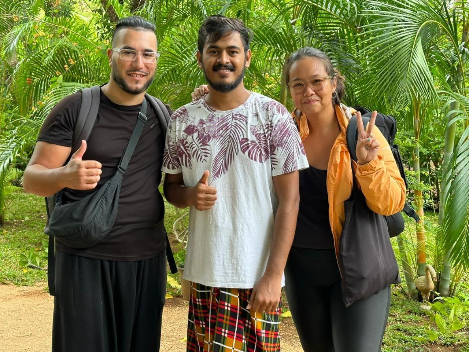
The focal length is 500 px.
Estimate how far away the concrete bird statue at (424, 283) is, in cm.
497.3
